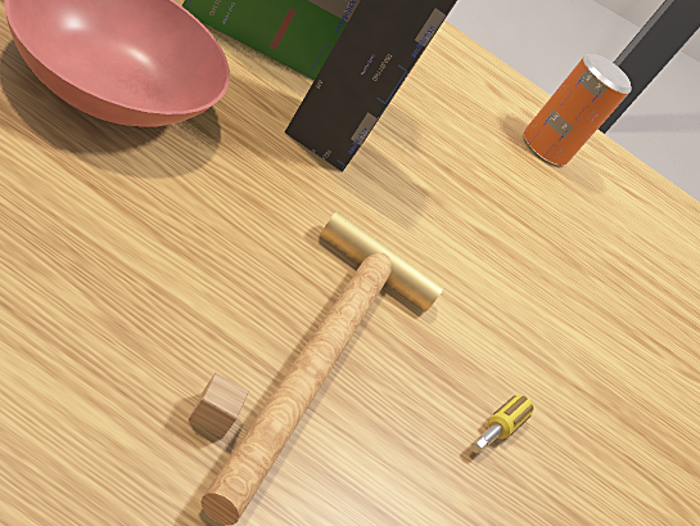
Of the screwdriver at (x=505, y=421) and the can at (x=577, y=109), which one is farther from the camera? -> the can
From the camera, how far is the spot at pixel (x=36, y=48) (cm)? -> ~69.6 cm
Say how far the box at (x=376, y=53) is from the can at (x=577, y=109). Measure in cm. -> ~34.4 cm
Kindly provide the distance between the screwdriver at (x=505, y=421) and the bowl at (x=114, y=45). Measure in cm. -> ~46.1 cm
